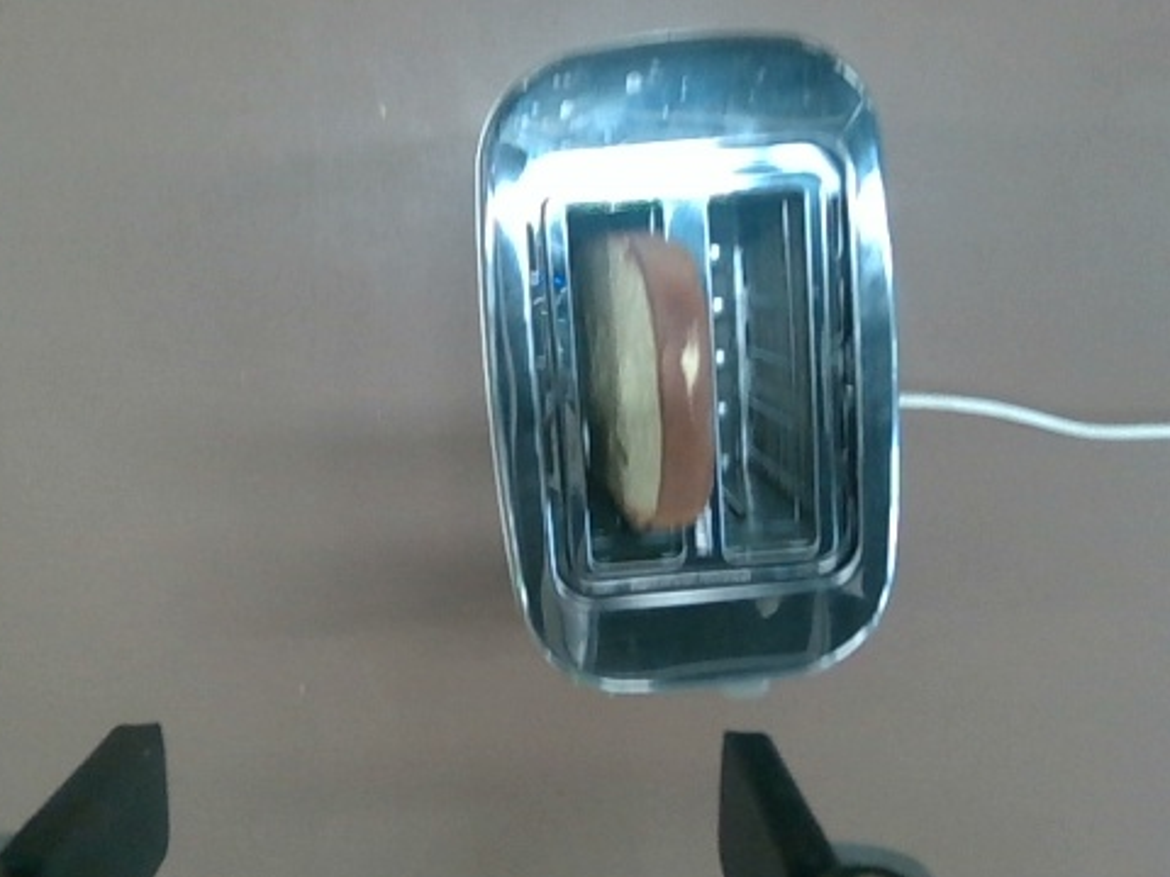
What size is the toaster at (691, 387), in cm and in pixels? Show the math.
Physical span ≈ 24.9 cm
Opposite edges: (672, 40), (708, 687)
Span in pixels = √((708 - 672)² + (687 - 40)²) = 648 px
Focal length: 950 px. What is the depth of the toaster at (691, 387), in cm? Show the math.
Distance = focal length × physical span / span in pixels = 950 × 24.9 / 648 = 36.5 cm
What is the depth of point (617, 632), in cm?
37.0
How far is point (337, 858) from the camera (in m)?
0.581
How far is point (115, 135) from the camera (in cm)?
52.3
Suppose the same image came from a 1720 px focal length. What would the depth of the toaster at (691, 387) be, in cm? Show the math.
Distance = focal length × physical span / span in pixels = 1720 × 24.9 / 648 = 66.1 cm
